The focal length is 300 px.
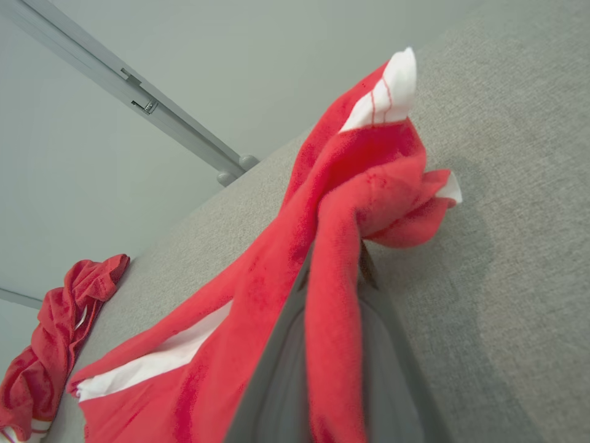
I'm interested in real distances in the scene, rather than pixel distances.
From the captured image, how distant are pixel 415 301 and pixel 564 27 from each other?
0.573 ft

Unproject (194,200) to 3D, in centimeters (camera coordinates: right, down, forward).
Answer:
(-23.5, -5.0, 74.9)

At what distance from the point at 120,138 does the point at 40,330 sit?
0.374 metres

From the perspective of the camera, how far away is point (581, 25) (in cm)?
14.2

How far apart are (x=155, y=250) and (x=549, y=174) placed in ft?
1.338

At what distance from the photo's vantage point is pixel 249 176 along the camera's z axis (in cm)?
33.3

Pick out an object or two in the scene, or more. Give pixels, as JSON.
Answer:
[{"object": "shorts", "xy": [333, 246]}]

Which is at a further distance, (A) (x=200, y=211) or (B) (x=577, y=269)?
(A) (x=200, y=211)

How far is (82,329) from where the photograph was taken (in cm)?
40.0

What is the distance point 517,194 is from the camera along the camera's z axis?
0.407 feet

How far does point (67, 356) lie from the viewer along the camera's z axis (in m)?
0.372

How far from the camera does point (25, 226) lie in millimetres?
805

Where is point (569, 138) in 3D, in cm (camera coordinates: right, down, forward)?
(12.0, -3.7, 11.9)

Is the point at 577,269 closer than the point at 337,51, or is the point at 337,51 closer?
the point at 577,269

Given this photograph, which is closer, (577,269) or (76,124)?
(577,269)

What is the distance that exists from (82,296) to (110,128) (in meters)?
0.350

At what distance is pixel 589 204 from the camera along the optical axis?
0.103 meters

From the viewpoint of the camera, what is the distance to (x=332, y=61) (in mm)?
507
